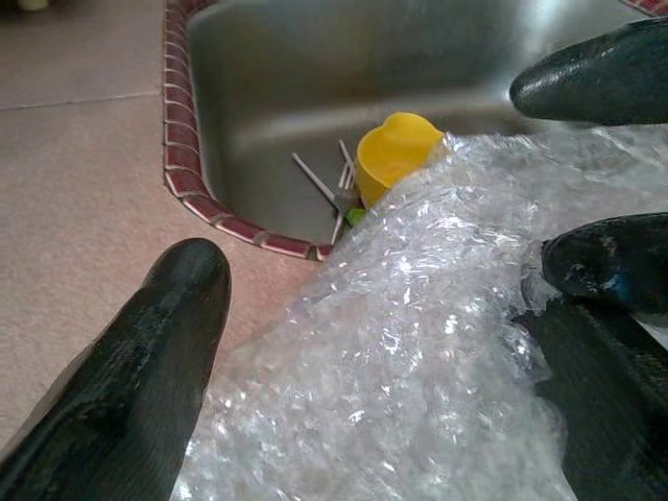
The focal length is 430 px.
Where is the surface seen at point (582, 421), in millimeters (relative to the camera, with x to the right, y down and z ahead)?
(43, 30, 74)

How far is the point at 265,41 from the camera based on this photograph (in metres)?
0.391

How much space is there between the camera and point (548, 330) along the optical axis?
3.34 inches

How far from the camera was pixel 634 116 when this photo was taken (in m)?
0.121

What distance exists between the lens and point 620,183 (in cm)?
11.9

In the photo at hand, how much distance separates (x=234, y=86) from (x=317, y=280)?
1.086 feet

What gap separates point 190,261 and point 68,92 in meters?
0.211

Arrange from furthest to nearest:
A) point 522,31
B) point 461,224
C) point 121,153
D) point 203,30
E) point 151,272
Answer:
point 522,31 > point 203,30 > point 121,153 > point 461,224 > point 151,272

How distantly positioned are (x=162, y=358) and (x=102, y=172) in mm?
162

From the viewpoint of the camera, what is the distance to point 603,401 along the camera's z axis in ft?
0.224

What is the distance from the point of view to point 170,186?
19.0 centimetres

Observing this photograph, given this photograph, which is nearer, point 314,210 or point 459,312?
point 459,312

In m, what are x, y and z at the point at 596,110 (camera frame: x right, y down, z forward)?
(0.075, -0.040, 0.122)

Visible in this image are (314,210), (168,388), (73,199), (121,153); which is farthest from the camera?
(314,210)

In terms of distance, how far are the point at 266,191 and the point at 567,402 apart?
35.9 centimetres

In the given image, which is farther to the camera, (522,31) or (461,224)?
(522,31)

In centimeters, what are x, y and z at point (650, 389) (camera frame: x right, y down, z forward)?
(4.5, 2.0, 6.1)

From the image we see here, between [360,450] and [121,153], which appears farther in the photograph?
[121,153]

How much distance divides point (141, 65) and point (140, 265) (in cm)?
16.5

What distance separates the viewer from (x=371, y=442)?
9.0 centimetres

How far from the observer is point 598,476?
6.9cm

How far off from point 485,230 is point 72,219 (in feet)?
0.535

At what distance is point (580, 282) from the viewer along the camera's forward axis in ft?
0.265
